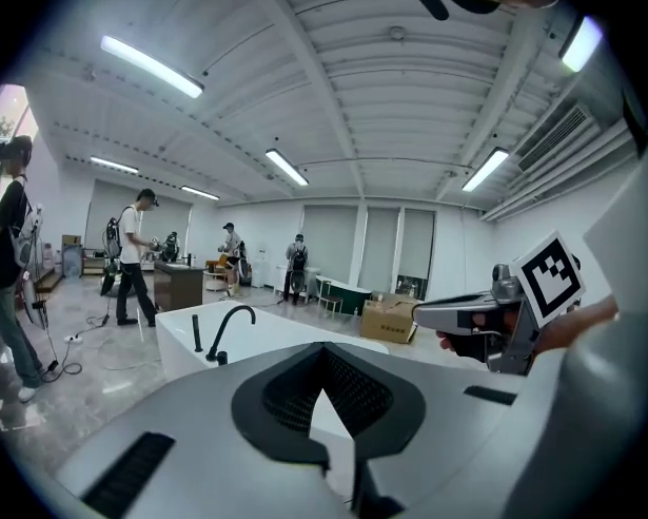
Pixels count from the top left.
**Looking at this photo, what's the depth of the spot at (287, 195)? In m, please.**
4.20 meters

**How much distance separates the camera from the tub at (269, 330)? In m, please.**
1.03 meters

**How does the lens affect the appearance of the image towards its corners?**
The wide-angle lens curves the scene and leaves the corners dark.

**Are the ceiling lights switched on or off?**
The ceiling lights are switched on.

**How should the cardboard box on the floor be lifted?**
With support from beneath, using both hands.

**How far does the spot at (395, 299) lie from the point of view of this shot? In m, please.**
2.51 meters

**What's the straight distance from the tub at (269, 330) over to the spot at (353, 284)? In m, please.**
3.17 meters

